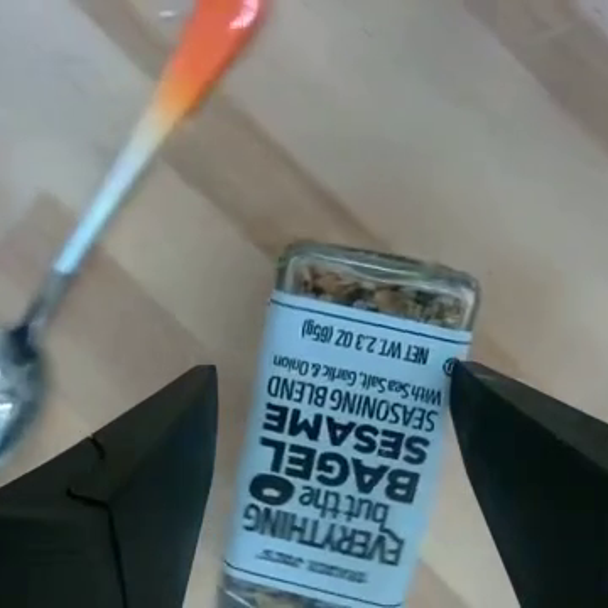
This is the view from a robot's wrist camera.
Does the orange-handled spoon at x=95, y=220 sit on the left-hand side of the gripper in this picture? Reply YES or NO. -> YES
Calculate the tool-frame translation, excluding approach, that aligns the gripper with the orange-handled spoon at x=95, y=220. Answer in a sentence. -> The alignment correction needed for the orange-handled spoon at x=95, y=220 in the end effector's frame is 67 millimeters to the left and 22 millimeters up.
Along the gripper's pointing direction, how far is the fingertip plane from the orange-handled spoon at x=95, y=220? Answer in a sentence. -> Moving straight along its axis, the tool tip reaches the level of the orange-handled spoon at x=95, y=220 after 57 millimeters.
